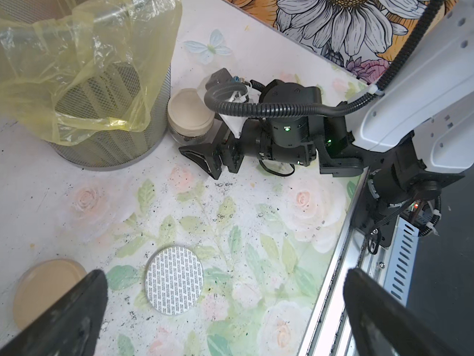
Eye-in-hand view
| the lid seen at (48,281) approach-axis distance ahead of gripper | 5.9 in. |
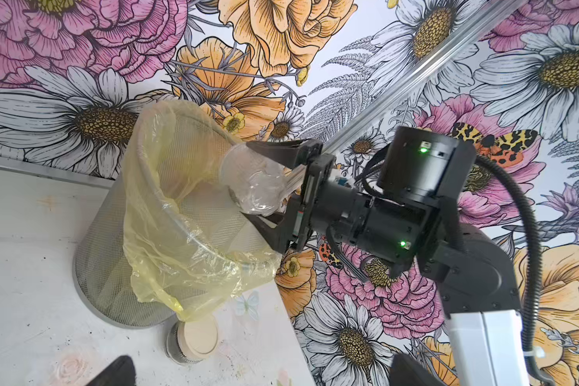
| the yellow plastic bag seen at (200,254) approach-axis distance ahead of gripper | 6.8 in. |
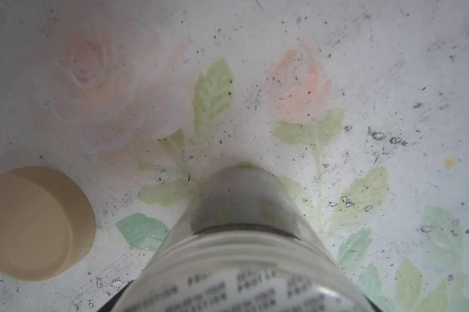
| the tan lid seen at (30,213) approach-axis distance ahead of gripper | 2.5 in. |
